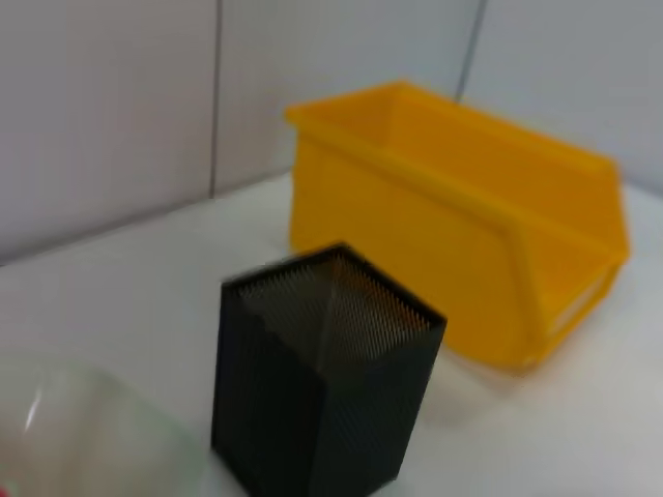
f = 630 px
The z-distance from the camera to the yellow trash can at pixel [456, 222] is 37.8 cm.
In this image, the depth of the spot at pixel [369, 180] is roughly 41.3 cm.
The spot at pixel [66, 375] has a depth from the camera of 32.1 cm.
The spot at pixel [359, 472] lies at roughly 29.6 cm from the camera.
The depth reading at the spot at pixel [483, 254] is 37.4 cm.
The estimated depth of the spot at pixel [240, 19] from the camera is 49.4 cm.
